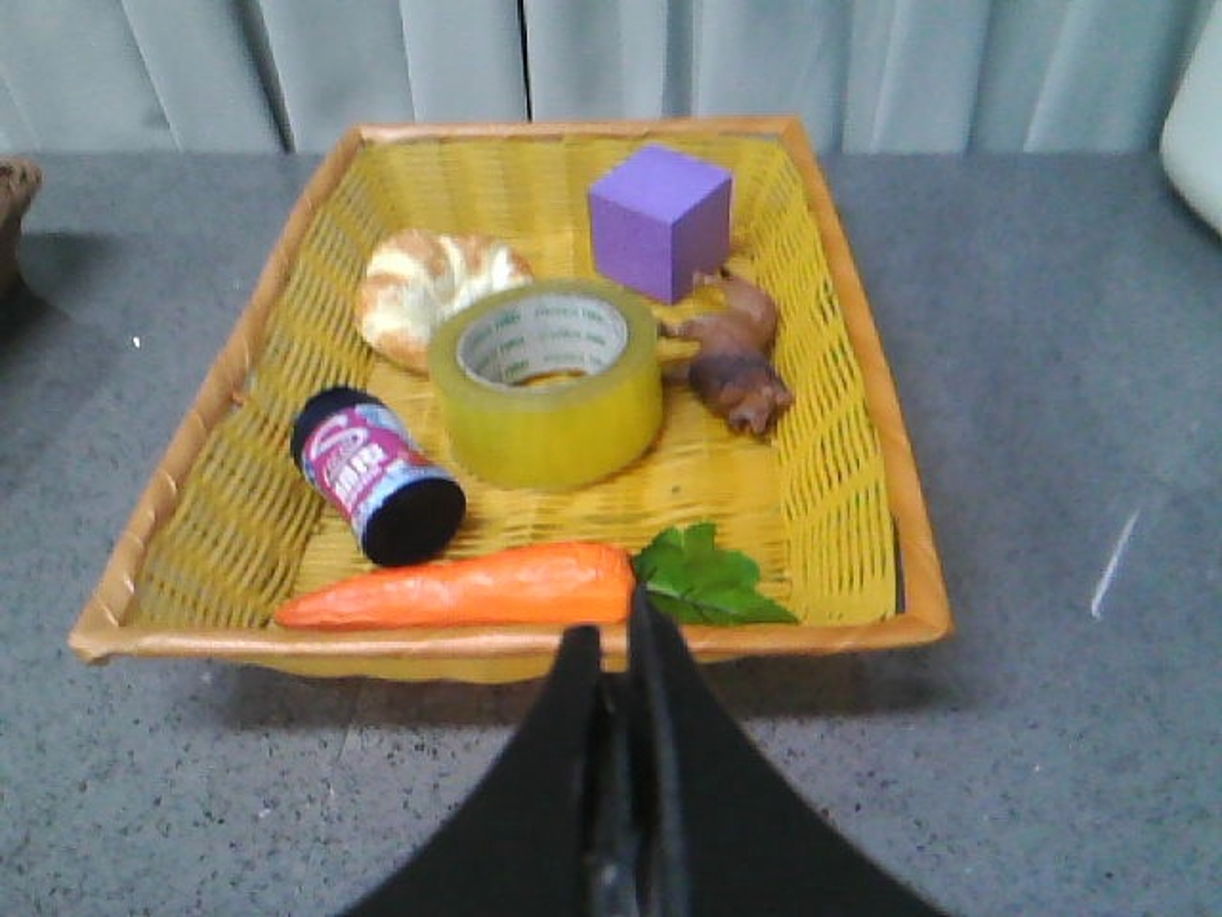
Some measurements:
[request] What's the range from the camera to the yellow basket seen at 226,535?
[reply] 0.380 meters
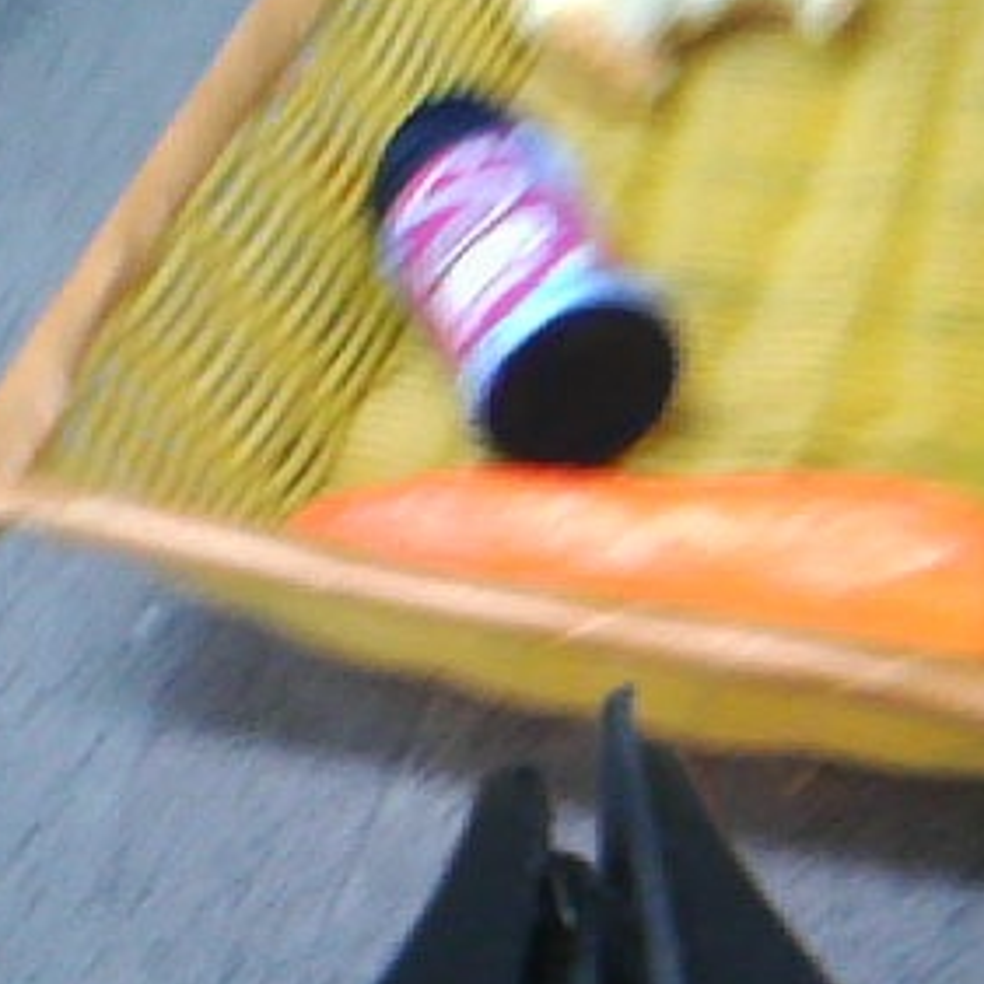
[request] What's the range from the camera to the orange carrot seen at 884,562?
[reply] 0.307 meters
